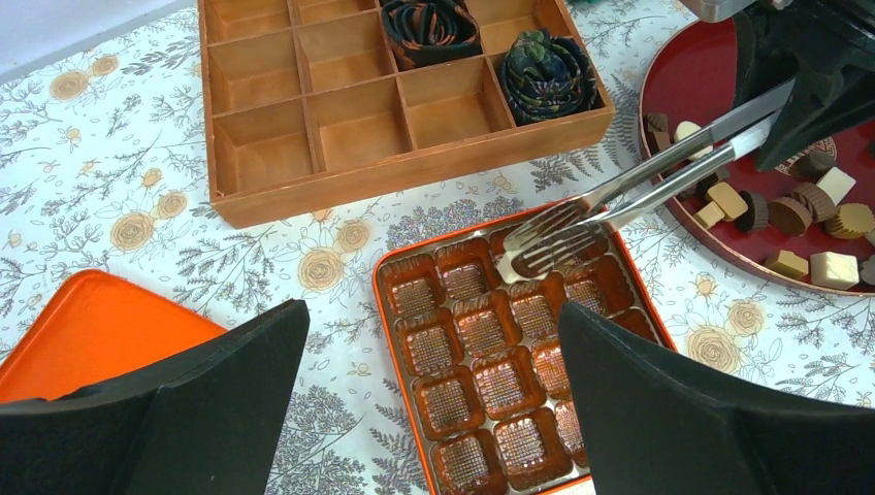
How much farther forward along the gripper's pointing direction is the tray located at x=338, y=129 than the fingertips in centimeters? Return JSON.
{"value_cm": 28.3}
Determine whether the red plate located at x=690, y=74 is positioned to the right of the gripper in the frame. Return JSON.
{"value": true}
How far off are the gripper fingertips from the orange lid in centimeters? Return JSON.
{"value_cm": 35.1}
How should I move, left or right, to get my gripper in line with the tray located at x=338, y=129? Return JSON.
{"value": "left"}
